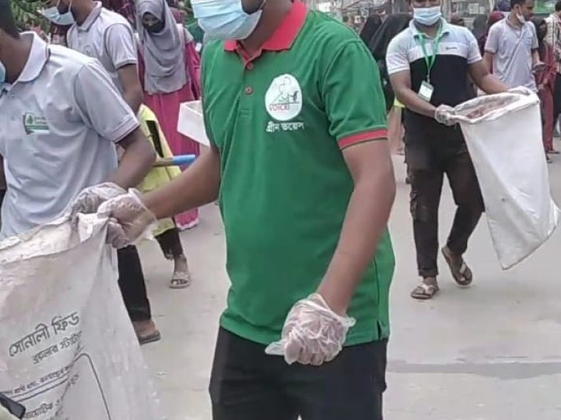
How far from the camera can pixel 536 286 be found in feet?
22.0

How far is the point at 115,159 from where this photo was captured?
420cm

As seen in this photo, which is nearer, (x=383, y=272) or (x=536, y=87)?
(x=383, y=272)

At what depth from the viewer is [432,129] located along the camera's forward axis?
6.29 meters

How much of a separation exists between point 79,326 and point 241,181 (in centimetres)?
47

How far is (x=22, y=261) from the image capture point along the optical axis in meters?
2.62

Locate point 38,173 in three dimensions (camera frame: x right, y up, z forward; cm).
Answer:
(-80, 12, 406)

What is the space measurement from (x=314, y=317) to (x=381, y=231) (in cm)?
26

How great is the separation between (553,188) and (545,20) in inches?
171

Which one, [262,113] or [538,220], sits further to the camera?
[538,220]

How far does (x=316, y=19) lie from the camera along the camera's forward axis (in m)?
2.71

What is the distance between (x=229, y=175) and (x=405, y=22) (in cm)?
610

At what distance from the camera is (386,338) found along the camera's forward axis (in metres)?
2.78

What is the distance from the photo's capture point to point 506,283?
22.4ft

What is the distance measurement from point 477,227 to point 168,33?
252 centimetres

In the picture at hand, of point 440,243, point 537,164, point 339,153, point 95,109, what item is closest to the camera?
point 339,153

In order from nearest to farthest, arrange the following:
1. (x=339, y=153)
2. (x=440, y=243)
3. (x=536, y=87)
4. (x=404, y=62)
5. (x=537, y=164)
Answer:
(x=339, y=153), (x=537, y=164), (x=404, y=62), (x=440, y=243), (x=536, y=87)

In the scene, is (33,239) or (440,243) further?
(440,243)

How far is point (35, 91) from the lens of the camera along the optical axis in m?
3.96

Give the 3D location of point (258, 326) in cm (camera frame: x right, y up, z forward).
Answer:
(-5, -26, 273)

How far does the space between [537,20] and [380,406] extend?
39.3 ft

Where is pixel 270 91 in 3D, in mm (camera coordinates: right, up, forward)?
(-21, 258, 2640)

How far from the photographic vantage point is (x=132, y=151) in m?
3.87
